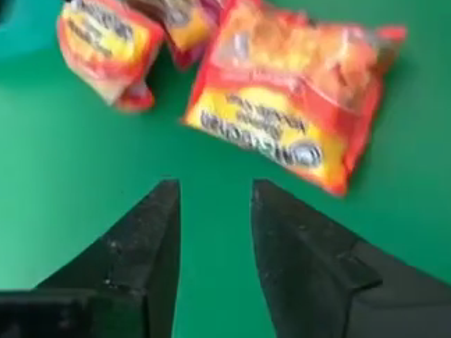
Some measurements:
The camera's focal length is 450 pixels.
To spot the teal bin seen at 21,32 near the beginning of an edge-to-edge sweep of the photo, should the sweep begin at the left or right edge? left
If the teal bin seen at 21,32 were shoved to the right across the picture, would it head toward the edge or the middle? the middle
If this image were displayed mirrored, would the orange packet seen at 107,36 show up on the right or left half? right
